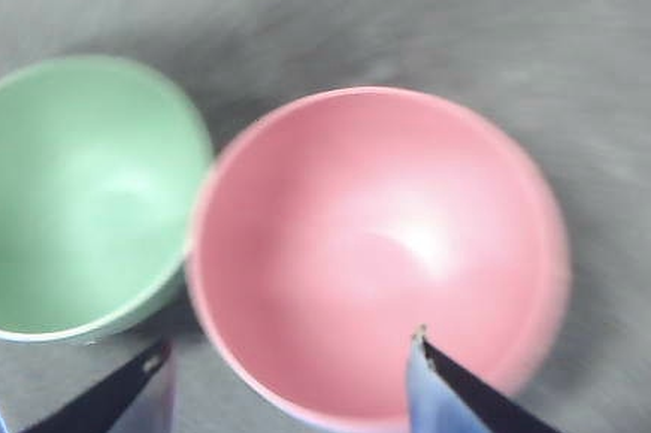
**If this photo were placed immediately to the left of another photo, would the green bowl at (58, 191) be closer to the join than to this photo's outer edge?**
no

**One statement says the green bowl at (58, 191) is right of the image centre; another says it is left. Which should be rejected, the second or the first?**
the first

